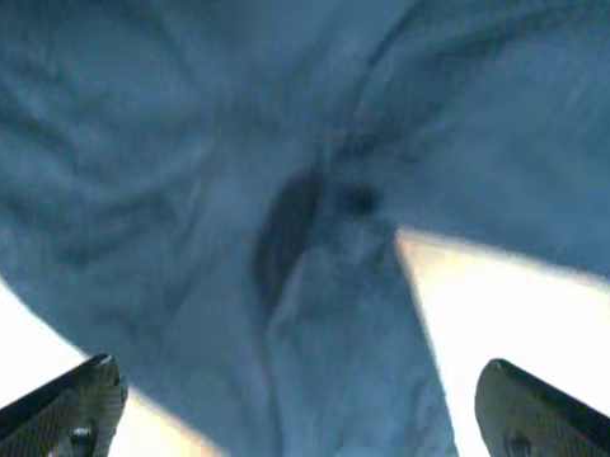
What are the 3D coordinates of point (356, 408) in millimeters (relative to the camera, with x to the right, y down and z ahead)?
(38, 132, 302)

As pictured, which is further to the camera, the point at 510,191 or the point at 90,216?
the point at 90,216

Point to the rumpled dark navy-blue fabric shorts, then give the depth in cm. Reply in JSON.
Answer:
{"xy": [276, 191], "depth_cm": 27.5}

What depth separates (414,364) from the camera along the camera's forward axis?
0.942 ft

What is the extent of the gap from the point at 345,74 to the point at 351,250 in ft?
0.368

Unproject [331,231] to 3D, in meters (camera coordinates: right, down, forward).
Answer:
(0.017, 0.002, 0.275)

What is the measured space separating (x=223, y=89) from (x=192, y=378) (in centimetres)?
21.7

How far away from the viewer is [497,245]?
260 mm

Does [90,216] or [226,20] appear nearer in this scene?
[226,20]

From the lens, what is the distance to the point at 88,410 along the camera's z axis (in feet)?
0.261

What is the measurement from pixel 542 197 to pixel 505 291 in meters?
0.063

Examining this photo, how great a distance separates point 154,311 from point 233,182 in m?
0.120

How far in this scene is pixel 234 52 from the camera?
25.9 centimetres

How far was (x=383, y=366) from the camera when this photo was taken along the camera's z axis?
0.955 ft

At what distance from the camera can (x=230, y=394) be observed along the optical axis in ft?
1.039

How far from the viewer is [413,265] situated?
272 millimetres

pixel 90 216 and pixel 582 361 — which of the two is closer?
pixel 582 361

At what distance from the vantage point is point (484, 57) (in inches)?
9.36
